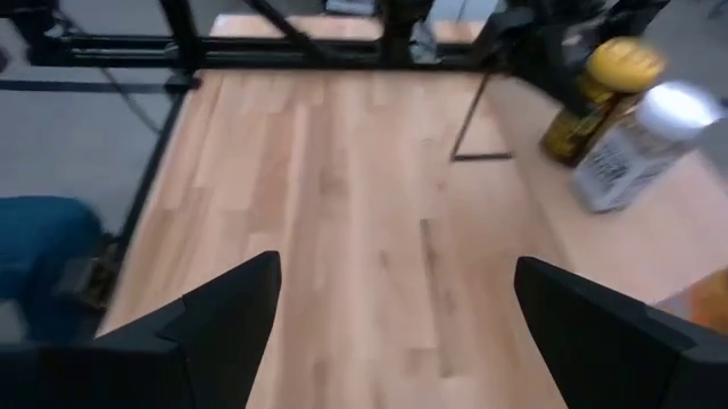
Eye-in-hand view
(1) Trimming the picture strip by strip from its bottom, does the white-lidded jar survive longer than the lid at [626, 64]?
Solution: no
(2) Compared with panning left, does panning the camera right carry less or more chance of the white-lidded jar blocking the middle of the view?
Solution: more
(3) Assuming grippers parked at each side edge of the image and the closer one picks things up, will the right gripper pick up the white-lidded jar?
Solution: yes
(4) Which of the image's two halves, right or left, should you print if you want the lid in the print?
Solution: right
(5) Sliding the lid straight sideways out of the frame, which way is the longer trip, right or left?
Solution: left
